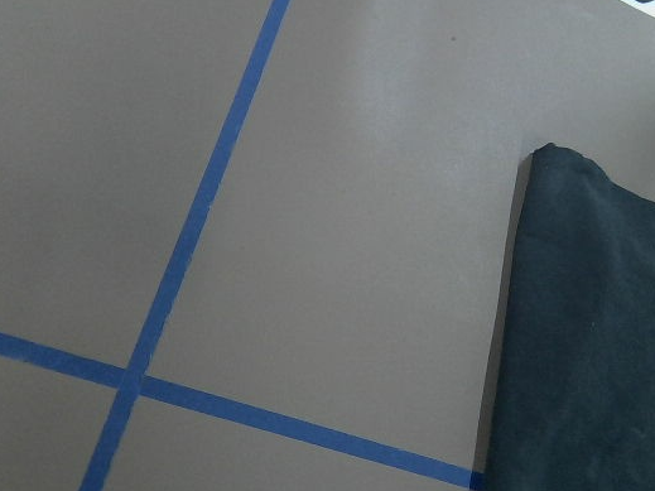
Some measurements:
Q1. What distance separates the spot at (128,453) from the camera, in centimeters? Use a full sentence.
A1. The spot at (128,453) has a depth from the camera of 28.2 cm.

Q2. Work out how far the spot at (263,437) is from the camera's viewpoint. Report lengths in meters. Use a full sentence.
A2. The camera sees the spot at (263,437) at a depth of 0.302 m.

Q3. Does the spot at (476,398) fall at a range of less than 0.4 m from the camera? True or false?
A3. True.

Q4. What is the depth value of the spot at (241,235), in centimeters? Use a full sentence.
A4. The spot at (241,235) lies at roughly 32.9 cm from the camera.

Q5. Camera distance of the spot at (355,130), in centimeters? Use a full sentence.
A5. The camera sees the spot at (355,130) at a depth of 37.0 cm.

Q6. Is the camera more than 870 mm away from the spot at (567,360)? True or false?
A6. False.

